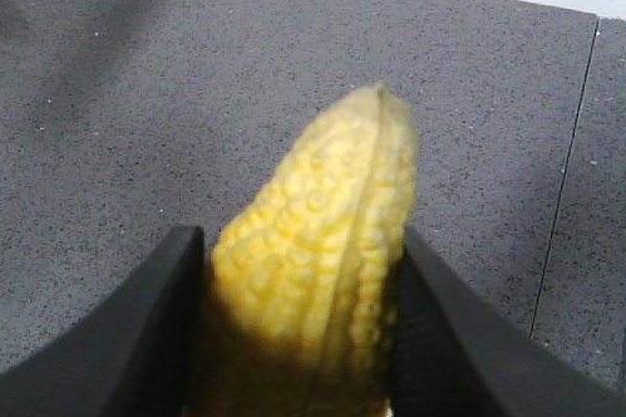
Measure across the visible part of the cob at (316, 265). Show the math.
Real size ≈ 3.3 cm
Endpoints: (214, 252), (394, 276)
Size in the image = sqrt((394 - 214)^2 + (276 - 252)^2) = 182 px
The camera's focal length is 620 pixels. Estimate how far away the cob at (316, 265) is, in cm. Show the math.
Depth = focal length * real size / size in the image = 620 * 3.3 / 182 = 11.2 cm
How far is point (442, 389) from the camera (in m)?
0.080
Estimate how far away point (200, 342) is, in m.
0.111
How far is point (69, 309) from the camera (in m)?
0.445
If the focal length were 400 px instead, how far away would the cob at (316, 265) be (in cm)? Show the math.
Depth = focal length * real size / size in the image = 400 * 3.3 / 182 = 7.3 cm
